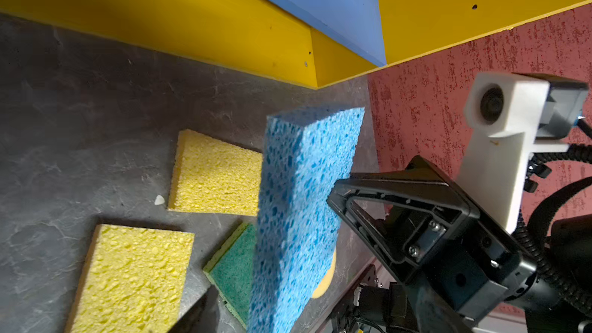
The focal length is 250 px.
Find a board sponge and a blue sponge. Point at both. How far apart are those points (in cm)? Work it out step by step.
Board sponge: at (217, 171), depth ≈ 27.7 cm
Blue sponge: at (311, 136), depth ≈ 9.4 cm
Gap across the image ≈ 11.0 cm
Depth gap = 27.7 - 9.4 = 18.3 cm
Straight-line distance = √(gap across the image² + depth gap²) = √(11.0² + 18.3²) = 21.4 cm
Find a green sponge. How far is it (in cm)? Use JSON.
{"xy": [229, 267], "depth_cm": 27.4}
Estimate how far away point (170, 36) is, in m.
0.254
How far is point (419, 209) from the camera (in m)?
0.152
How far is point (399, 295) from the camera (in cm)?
45.0
